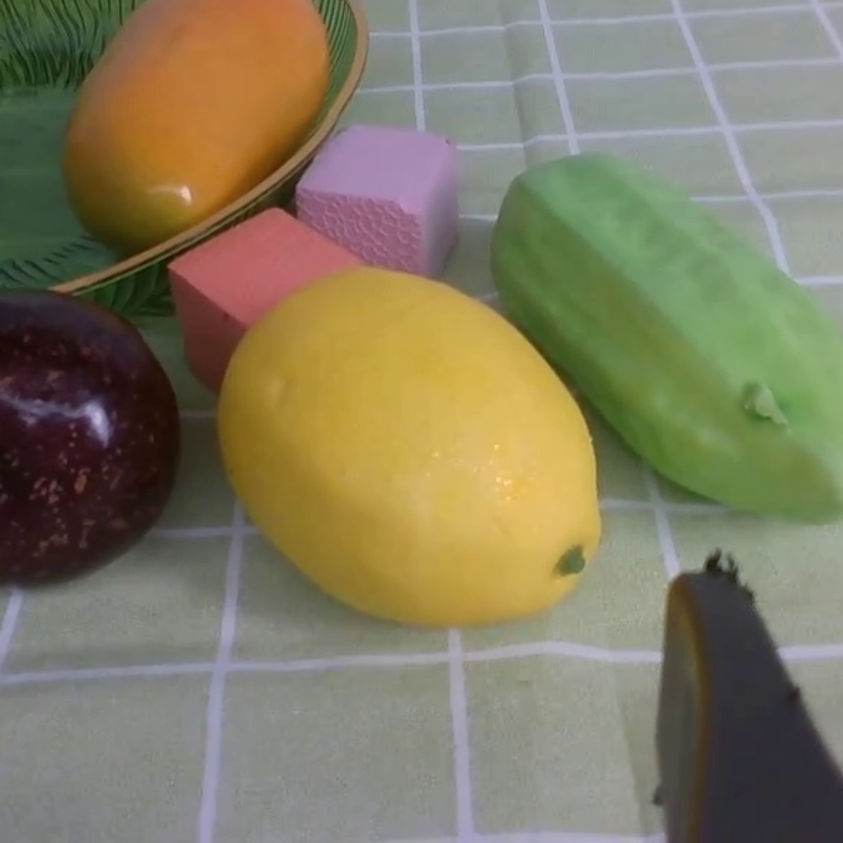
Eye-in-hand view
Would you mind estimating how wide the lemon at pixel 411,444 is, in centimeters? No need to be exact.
about 9 centimeters
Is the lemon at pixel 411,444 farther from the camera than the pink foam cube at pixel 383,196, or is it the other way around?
the pink foam cube
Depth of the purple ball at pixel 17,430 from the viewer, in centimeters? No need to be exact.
about 27 centimeters
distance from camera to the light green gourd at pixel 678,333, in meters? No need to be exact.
about 0.29 meters
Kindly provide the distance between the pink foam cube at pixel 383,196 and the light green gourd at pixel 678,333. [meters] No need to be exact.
about 0.10 meters
